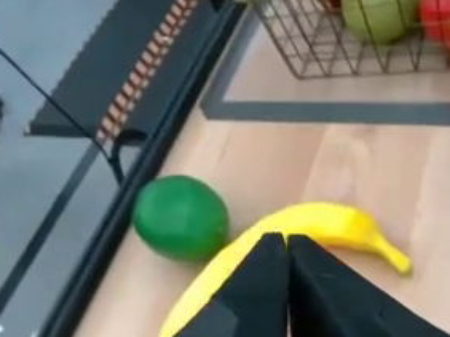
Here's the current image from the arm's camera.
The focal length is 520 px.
### Which border of the image, right or left, is nearer to the banana @ (339, 225)?
right

### Mirror this picture across its vertical midline: is the banana @ (339, 225) now left or right of centre?
left

